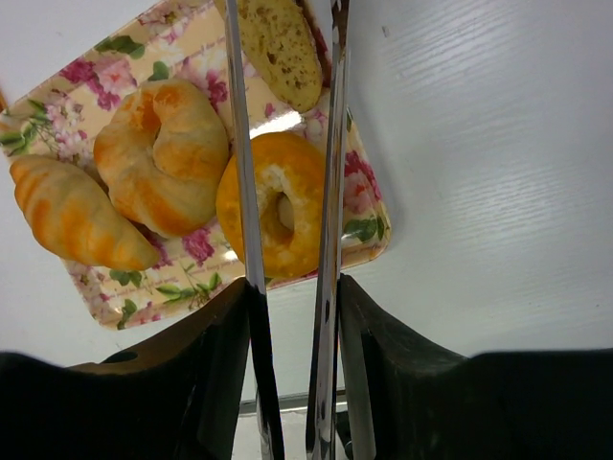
At which pixel can you see the floral tray, and how far away, in mm?
column 379, row 239, 260 millimetres
In this picture, how far from the camera is the bread at column 282, row 43? Answer in mm.
216 millimetres
What is the true 3D distance from the striped croissant at column 76, row 217 to the spot at column 351, row 319? Answer in mm.
244 millimetres
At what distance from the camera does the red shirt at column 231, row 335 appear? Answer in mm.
red shirt not visible
